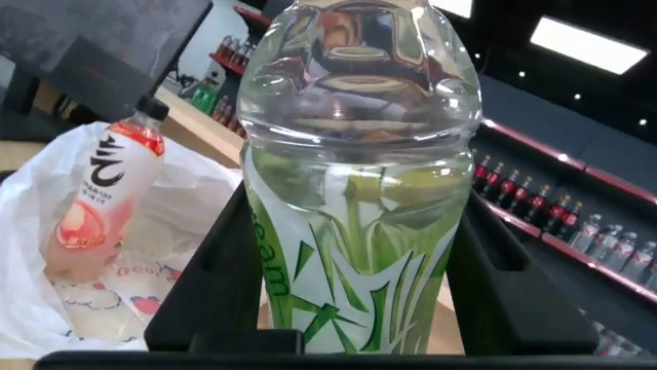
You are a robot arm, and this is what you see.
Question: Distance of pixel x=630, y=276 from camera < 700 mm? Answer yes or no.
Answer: No.

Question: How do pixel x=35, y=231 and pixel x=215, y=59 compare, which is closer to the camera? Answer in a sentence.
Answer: Pixel x=35, y=231 is closest.

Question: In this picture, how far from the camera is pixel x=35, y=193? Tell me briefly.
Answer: Around 345 mm.

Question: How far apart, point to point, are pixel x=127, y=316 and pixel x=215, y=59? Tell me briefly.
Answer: Just about 2096 mm.

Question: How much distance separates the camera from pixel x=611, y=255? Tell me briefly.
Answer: About 1648 mm from the camera.

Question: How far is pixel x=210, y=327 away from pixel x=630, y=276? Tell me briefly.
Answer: 2178 mm or so.

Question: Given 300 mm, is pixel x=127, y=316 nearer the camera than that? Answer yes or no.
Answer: No.

